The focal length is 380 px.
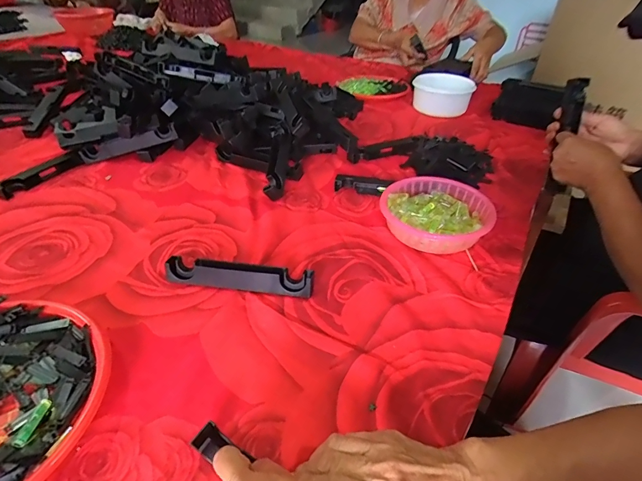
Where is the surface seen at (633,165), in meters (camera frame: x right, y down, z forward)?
(0.540, -0.131, 0.656)

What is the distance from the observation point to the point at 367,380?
39.8cm

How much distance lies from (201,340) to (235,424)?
0.108m

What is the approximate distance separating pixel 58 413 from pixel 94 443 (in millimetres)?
48

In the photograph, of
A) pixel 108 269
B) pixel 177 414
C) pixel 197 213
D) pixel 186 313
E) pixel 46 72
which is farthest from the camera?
pixel 46 72

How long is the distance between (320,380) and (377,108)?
815 mm

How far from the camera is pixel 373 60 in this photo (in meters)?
1.427

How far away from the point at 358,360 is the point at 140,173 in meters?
0.579

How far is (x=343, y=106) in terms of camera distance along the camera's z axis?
99.8 cm

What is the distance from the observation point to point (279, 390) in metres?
0.396

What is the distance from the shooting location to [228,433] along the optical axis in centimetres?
36.0

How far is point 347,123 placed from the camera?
937 mm

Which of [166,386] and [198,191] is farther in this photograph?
[198,191]

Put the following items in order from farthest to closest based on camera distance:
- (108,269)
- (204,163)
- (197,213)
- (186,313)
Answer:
(204,163) > (197,213) > (108,269) > (186,313)

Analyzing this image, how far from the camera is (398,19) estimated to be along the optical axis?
1335 mm

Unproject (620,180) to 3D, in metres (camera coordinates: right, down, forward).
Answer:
(0.433, -0.087, 0.550)

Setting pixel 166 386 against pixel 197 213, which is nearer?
pixel 166 386

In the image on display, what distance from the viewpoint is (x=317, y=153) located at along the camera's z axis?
81.5cm

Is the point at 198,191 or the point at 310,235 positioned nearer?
the point at 310,235

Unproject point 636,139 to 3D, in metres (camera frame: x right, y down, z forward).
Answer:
(0.534, -0.171, 0.643)

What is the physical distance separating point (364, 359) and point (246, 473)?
187mm

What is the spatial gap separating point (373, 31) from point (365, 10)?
4.48 inches

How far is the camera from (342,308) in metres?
0.484
